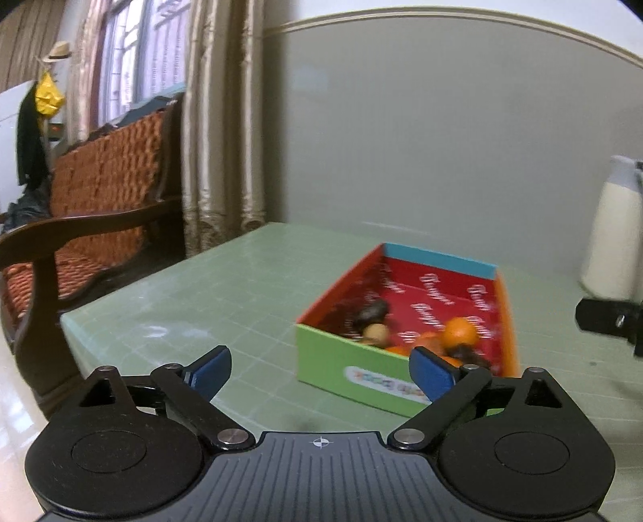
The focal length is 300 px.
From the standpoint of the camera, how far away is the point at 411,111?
548 millimetres

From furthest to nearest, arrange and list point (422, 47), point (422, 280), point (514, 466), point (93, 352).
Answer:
point (422, 47) > point (422, 280) > point (93, 352) > point (514, 466)

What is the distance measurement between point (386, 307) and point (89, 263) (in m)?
1.122

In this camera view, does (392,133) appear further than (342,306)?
Yes

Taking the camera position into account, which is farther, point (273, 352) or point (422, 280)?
point (422, 280)

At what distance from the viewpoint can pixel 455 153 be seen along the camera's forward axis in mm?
538

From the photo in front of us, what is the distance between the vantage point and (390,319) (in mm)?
336

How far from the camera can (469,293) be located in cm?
37.6

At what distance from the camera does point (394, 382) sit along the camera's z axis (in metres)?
0.196

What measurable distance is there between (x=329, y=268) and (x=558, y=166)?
0.515 metres

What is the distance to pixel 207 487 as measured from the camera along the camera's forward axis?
0.141 ft

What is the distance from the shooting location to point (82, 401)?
6.1cm

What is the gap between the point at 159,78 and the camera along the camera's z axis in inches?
42.65

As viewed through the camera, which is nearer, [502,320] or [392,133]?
[502,320]

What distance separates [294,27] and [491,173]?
60.8cm

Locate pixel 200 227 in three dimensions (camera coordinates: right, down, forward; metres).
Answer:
(-0.300, -0.126, 0.705)

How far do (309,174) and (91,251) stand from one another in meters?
0.947

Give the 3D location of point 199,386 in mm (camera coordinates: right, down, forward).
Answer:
(-43, 39, 96)

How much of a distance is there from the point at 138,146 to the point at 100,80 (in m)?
1.206

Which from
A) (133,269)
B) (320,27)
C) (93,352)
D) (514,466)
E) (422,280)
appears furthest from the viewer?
(133,269)

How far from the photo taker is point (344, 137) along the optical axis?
25.17 inches

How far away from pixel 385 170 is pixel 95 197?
1.104m

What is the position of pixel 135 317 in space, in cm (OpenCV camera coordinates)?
(-22.4, 4.8, 31.2)
